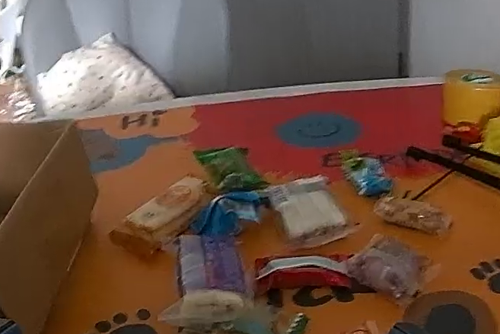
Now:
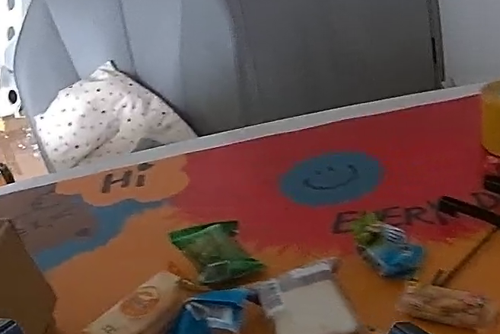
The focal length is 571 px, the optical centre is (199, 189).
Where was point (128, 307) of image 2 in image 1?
[163, 200]
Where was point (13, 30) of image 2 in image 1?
[6, 1]
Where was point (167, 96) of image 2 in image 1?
[159, 70]
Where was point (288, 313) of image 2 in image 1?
[293, 207]
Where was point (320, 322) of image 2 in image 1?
[317, 215]
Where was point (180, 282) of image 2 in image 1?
[205, 185]
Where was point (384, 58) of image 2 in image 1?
[352, 66]
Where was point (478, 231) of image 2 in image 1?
[436, 173]
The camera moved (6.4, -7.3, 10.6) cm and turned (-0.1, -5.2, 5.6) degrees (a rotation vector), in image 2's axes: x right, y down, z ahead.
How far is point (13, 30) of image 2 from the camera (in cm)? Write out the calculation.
Match in image 1: (6, 1)
Lens distortion: too large to triangulate
Depth ≈ 192.6 cm
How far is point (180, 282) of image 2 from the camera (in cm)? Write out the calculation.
Match in image 1: (205, 185)
Lens distortion: small
Corrected for the turn = (205, 185) rotated by (0.1, 5.2, -5.6) degrees = (256, 181)
Disparity in y = 181 - 282 = -101 px
Pixels from centre = 181 - 189 = -8 px
Depth = (focal length * move down - pixels from centre * move ahead) / disparity = (571 * (-7.3) - (-8) * 10.6) / (-101) = (-4168.3 - (-84.8)) / (-101) = -4083.5 / (-101) = 40.4 cm
